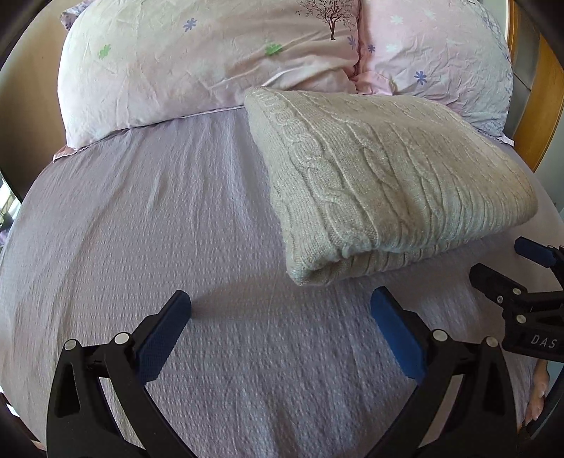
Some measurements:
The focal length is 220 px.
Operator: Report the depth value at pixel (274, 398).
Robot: roughly 79 millimeters
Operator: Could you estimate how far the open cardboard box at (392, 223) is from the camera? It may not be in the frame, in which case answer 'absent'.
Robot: absent
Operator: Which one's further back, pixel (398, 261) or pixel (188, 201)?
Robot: pixel (188, 201)
